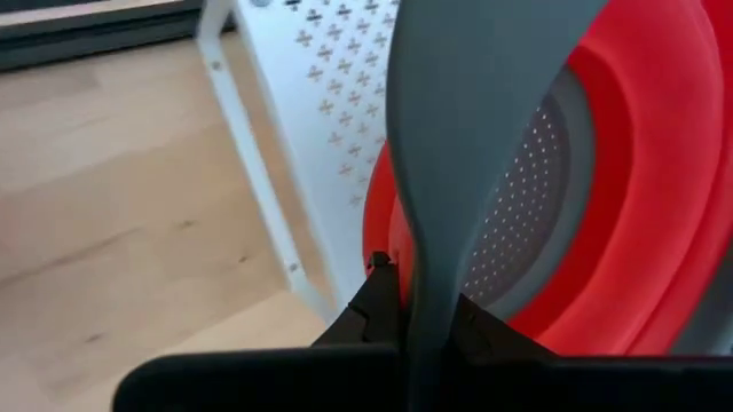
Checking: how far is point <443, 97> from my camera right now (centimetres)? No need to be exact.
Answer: Roughly 7 centimetres
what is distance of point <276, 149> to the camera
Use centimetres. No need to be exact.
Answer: Roughly 30 centimetres
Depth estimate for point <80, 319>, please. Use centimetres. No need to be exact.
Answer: Roughly 25 centimetres
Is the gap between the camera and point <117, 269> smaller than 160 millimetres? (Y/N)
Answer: N
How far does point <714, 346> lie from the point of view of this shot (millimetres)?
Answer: Roughly 172 millimetres
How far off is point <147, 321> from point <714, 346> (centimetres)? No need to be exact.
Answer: Roughly 34 centimetres
